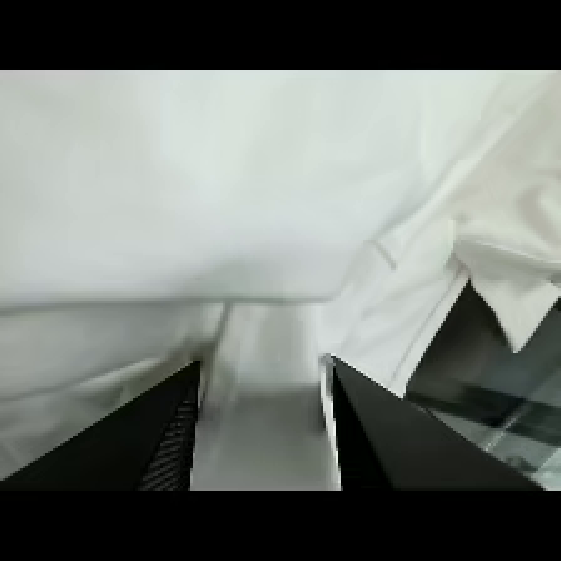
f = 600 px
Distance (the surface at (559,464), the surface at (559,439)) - 2.3 centimeters
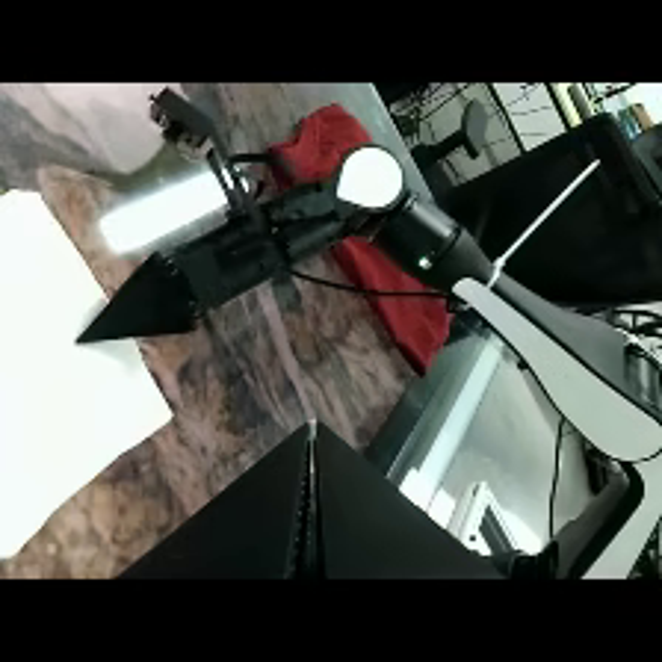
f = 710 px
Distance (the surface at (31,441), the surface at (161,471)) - 11.3 centimeters
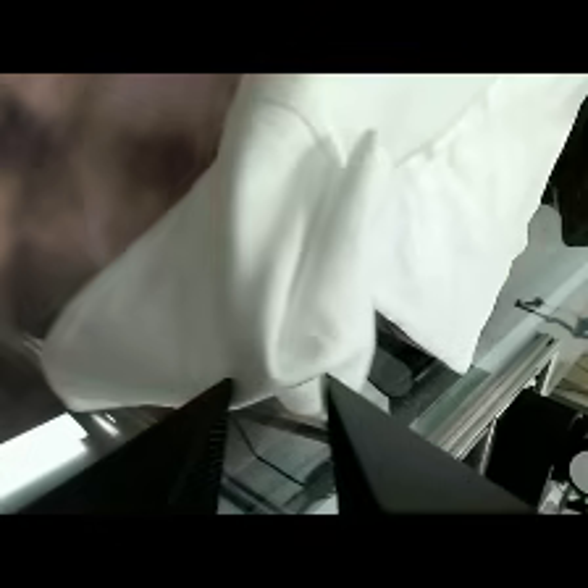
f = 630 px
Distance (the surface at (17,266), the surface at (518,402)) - 70.9 centimeters
